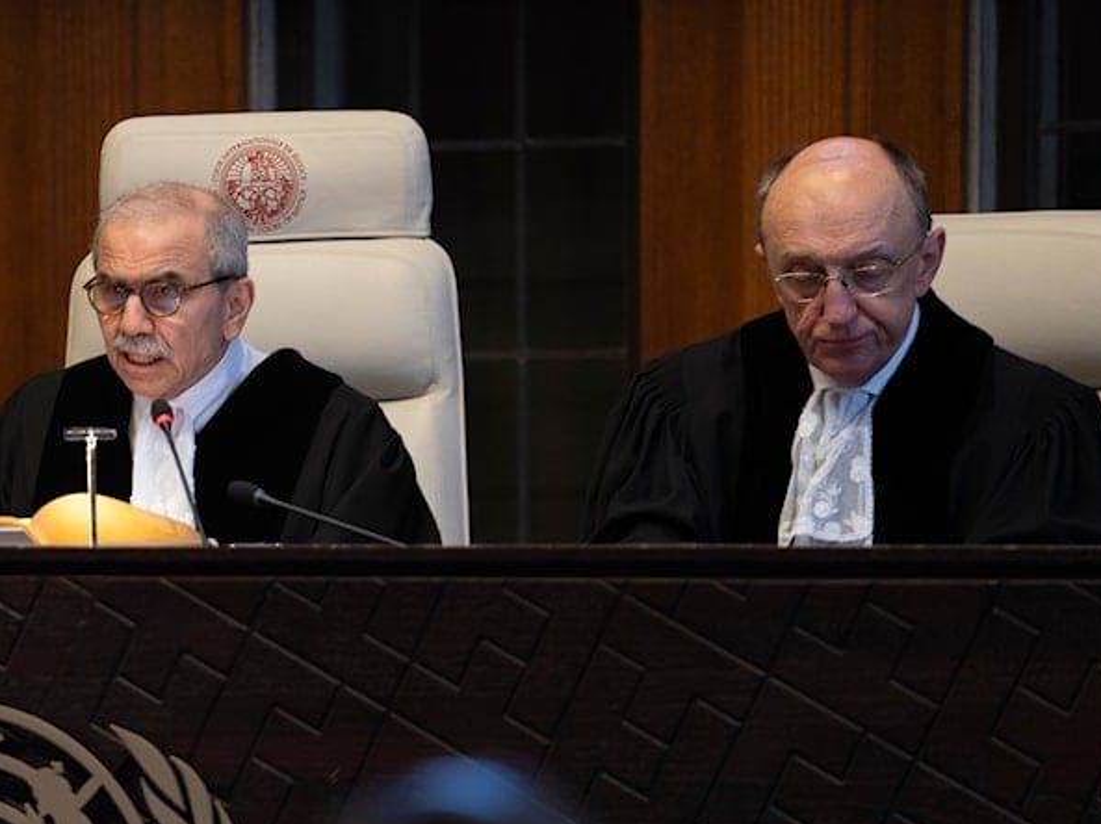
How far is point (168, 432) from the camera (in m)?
7.094
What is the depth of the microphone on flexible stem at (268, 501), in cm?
606.4
